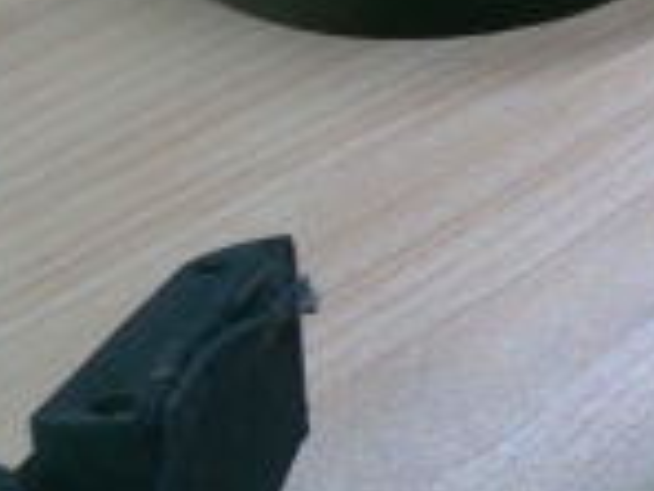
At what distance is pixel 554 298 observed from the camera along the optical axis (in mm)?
148

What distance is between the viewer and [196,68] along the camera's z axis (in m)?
0.20

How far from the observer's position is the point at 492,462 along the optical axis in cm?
13.2

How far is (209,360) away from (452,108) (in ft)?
0.36

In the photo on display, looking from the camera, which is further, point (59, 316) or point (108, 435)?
point (59, 316)

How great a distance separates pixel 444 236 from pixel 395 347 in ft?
0.07

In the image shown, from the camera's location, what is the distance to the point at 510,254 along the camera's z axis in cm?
15.5

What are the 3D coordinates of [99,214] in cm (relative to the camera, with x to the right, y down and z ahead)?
(-3.8, -0.5, 17.8)

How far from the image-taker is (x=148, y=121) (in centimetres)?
19.1

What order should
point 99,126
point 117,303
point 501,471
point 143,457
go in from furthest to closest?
point 99,126 → point 117,303 → point 501,471 → point 143,457

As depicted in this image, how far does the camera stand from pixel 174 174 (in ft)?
0.59

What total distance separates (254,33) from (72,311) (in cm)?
7.2

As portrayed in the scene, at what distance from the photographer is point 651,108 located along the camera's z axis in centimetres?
17.1

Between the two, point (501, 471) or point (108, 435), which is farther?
point (501, 471)

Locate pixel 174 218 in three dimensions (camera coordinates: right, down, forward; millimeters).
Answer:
(-25, -5, 174)

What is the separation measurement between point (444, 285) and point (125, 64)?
88mm

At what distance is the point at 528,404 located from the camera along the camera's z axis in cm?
13.7

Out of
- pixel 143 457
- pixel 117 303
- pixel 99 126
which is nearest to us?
pixel 143 457

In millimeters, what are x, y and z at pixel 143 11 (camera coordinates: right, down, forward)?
(-37, -50, 215)

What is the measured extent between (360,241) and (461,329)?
0.03 metres

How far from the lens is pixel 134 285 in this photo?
166mm

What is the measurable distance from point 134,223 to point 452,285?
5.8cm
